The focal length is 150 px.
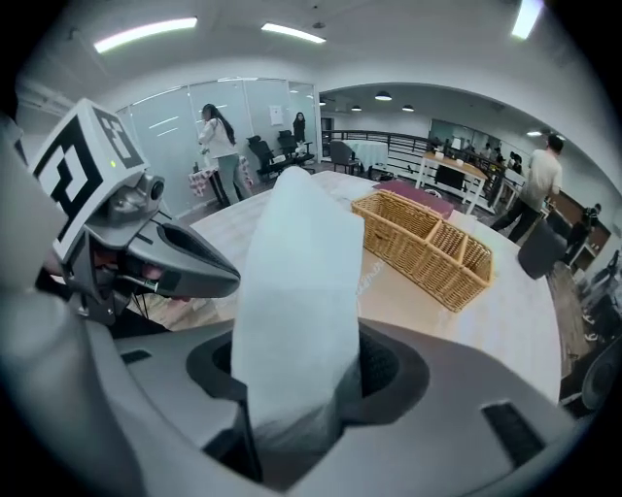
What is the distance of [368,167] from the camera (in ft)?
8.127

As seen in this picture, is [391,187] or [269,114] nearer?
[391,187]

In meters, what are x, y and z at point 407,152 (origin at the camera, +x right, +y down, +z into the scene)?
(2.030, -1.883, 2.405)

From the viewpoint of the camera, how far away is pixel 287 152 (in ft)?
8.692

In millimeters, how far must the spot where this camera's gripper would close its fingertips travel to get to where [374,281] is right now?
207

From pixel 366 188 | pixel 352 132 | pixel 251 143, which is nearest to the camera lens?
pixel 366 188

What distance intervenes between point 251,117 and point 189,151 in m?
1.274

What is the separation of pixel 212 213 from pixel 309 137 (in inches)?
115.37

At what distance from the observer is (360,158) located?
2348 millimetres

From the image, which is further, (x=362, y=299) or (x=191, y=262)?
(x=362, y=299)

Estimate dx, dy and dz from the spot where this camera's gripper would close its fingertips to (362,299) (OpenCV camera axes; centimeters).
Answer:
(10.2, 4.6, 13.6)

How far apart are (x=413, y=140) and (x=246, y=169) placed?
3.411 m

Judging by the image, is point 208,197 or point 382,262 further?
point 208,197

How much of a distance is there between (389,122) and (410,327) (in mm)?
4967

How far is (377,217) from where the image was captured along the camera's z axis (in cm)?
27.1

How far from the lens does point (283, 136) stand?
2609 millimetres

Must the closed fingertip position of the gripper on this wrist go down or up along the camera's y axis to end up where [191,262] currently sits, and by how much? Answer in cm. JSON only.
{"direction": "up", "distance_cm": 3.8}

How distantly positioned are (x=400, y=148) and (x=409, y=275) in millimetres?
3543

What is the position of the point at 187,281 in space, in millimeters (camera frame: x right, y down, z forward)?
(-93, 29, 90)

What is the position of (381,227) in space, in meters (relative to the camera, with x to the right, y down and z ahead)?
(0.142, -0.032, 0.272)

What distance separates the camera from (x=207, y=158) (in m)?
1.723

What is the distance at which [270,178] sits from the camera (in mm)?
2910

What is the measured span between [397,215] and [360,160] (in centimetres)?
258.4

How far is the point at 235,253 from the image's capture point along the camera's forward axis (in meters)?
0.352

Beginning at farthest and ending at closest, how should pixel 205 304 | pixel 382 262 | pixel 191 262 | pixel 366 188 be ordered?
1. pixel 366 188
2. pixel 382 262
3. pixel 205 304
4. pixel 191 262

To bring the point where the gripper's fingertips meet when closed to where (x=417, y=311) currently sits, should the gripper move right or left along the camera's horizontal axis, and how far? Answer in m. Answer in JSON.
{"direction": "right", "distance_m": 0.196}

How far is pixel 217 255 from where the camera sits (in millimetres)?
134
